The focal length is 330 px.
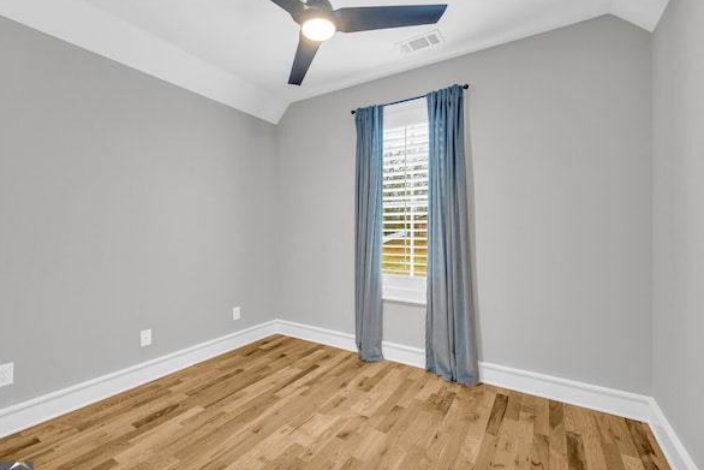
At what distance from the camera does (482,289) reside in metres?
2.67

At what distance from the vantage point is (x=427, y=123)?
2967 mm

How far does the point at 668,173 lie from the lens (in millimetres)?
1899

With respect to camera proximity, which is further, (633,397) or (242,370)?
(242,370)

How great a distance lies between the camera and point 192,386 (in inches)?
101

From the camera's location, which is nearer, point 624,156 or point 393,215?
point 624,156

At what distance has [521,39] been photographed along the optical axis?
2.53 metres

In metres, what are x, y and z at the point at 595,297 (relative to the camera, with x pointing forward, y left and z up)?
(2.29, -1.62, -0.41)

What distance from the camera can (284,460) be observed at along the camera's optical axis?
5.75 ft

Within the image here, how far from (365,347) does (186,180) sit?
2.21 metres

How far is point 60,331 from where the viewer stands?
7.02 feet

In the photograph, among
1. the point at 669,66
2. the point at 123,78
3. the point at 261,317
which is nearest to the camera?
the point at 669,66

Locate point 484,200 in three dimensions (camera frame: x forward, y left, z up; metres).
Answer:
(2.66, -1.04, 0.28)

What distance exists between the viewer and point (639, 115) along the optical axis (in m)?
2.16

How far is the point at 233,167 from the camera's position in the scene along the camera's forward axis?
336 centimetres

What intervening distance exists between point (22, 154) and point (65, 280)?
0.82 meters

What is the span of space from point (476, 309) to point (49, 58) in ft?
11.3

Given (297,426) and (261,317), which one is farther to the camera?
(261,317)

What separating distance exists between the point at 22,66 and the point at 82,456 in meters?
2.28

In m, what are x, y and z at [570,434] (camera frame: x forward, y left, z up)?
(2.01, -1.27, -1.16)

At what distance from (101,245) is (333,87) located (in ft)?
8.21

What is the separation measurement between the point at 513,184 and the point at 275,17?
82.6 inches

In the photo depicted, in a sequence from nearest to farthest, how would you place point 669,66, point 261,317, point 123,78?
point 669,66 < point 123,78 < point 261,317
